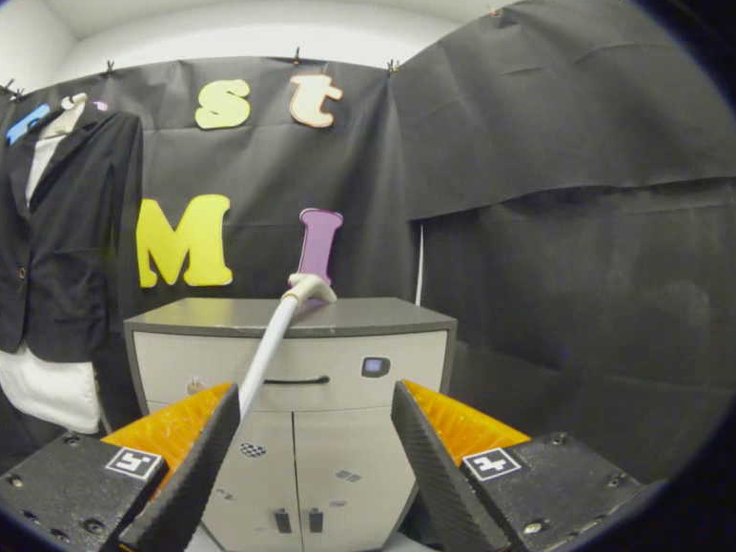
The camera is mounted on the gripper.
Determine the distance from the garment steamer at pixel column 276, row 338 to the black jacket at pixel column 60, row 243. (in centimetres) Tell me briefly.
=> ~47.0 centimeters
Order the spot at pixel column 361, row 281 and the garment steamer at pixel column 276, row 338 by distance to the camera: which is closest? Tell me briefly.
=> The garment steamer at pixel column 276, row 338 sits closer.
Can you tell how far the spot at pixel column 180, row 280 is from the camera? (in centimetres) Tell me briefly.
=> The depth is 80.8 centimeters.
Depth-wise, which is further back, the spot at pixel column 455, row 251 or the black jacket at pixel column 60, row 243? Tell me briefly.
=> the spot at pixel column 455, row 251
What distance is the spot at pixel column 435, row 219 from the camera at? (in centimetres) Tell me briefly.
=> Roughly 96.0 centimeters from the viewpoint.
